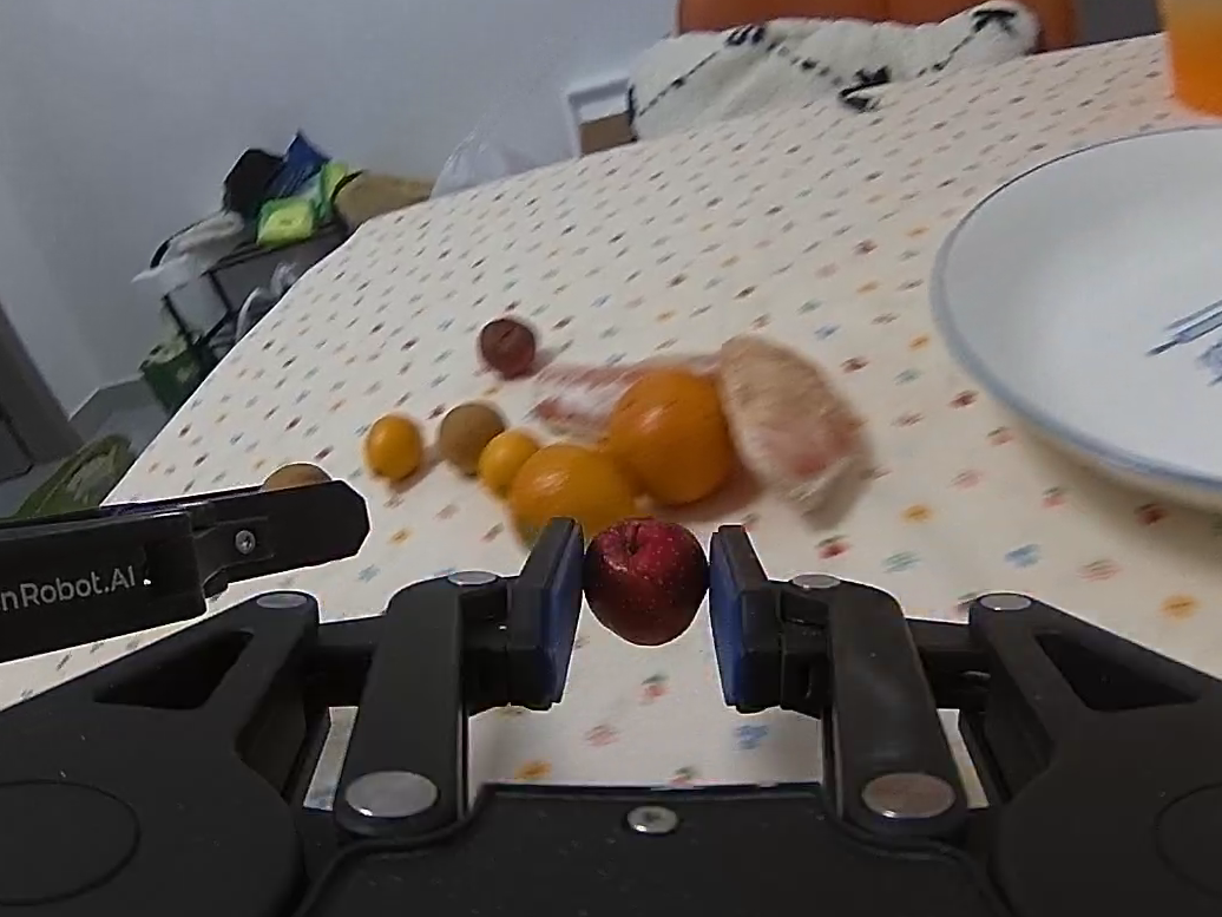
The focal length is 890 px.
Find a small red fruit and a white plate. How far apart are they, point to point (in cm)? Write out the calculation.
Small red fruit: at (646, 578), depth: about 12.4 cm
White plate: at (1077, 213), depth: about 29.5 cm
Offset in the image plane: about 17.5 cm
Depth offset = 29.5 - 12.4 = 17.1 cm
Straight-line distance = sqrt(offset in the image plane^2 + depth offset^2) = sqrt(17.5^2 + 17.1^2) = 24.5 cm
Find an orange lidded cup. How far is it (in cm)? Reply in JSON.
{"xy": [1219, 6], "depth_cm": 35.3}
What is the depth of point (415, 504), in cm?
31.3
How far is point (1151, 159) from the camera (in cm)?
29.6
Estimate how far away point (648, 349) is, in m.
0.357
